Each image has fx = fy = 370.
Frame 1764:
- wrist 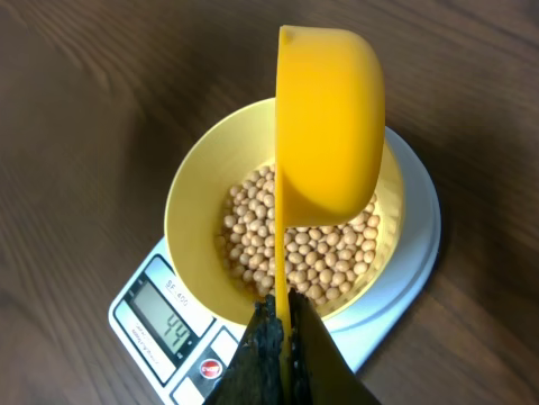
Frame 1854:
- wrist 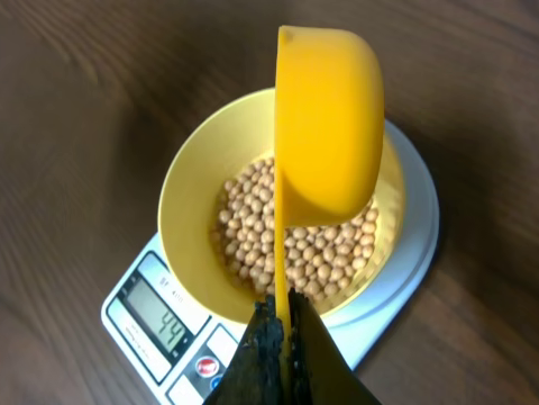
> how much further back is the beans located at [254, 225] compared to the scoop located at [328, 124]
102 millimeters
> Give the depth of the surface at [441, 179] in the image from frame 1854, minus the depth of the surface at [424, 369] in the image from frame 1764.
33 millimeters
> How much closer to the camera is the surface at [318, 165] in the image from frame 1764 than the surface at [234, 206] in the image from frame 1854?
106 millimeters
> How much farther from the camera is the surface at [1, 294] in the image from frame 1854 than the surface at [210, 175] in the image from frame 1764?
96 millimeters
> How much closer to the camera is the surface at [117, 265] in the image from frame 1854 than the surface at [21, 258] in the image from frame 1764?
45 millimeters
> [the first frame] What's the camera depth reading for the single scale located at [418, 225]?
194 millimeters
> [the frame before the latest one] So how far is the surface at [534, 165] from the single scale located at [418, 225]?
98 millimeters
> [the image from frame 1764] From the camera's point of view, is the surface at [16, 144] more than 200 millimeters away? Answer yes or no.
Yes
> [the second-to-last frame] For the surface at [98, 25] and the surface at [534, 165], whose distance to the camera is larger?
The surface at [98, 25]
